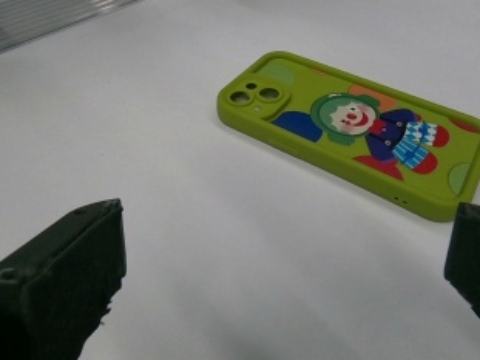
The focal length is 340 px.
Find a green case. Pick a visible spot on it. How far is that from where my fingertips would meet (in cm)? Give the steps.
Where the fingertips would meet: at (278, 205), depth: about 11.2 cm
Green case: at (400, 144), depth: about 18.3 cm
Ahead = object depth - fingertip depth = 18.3 - 11.2 = 7.1 cm
Right of the fingertips: about 7.2 cm
Down from the fingertips: about -2.9 cm
Distance = sqrt(ahead^2 + right^2 + down^2) = sqrt(7.1^2 + 7.2^2 + (-2.9)^2) = 10.5 cm
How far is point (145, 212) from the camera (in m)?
0.173
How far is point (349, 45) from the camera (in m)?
0.267
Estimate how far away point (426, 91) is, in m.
0.228
